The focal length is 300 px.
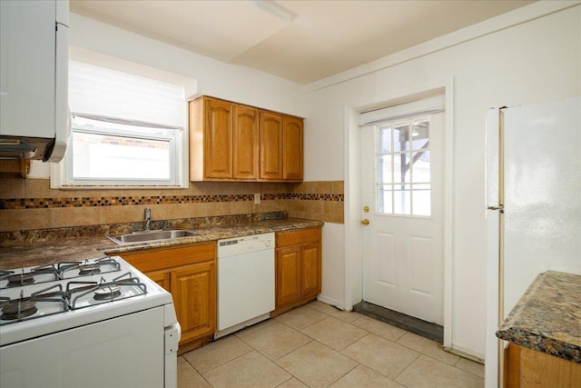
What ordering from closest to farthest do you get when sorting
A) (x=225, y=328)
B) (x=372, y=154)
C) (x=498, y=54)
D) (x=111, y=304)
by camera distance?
(x=111, y=304), (x=498, y=54), (x=225, y=328), (x=372, y=154)

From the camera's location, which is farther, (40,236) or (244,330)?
(244,330)

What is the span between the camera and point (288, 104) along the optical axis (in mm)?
3449

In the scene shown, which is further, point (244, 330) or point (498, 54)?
point (244, 330)

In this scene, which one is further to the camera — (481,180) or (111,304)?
(481,180)

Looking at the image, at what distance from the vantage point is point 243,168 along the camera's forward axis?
305 cm

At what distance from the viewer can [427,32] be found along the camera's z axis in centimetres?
238

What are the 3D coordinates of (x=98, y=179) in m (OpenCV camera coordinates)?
(-1.60, -0.12, 2.50)

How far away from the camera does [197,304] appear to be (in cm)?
236

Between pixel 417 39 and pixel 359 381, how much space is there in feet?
8.70

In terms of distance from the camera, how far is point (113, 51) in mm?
2236

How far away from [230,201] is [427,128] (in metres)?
2.11

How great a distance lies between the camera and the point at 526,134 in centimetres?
138

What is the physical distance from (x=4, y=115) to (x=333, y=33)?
7.19 ft

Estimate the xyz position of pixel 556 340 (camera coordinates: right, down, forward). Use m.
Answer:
(0.67, 0.37, 0.75)

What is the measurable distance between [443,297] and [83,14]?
3.60 metres

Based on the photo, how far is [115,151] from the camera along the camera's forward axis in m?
2.62

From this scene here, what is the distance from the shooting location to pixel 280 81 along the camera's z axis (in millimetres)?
3385

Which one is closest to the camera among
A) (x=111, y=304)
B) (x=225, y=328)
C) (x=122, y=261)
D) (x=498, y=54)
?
(x=111, y=304)

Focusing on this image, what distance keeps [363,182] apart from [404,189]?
1.50 ft

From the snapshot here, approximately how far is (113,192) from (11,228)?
678 mm

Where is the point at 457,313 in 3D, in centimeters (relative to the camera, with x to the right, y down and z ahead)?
(133, 94, 238)

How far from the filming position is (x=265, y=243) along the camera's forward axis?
2826mm
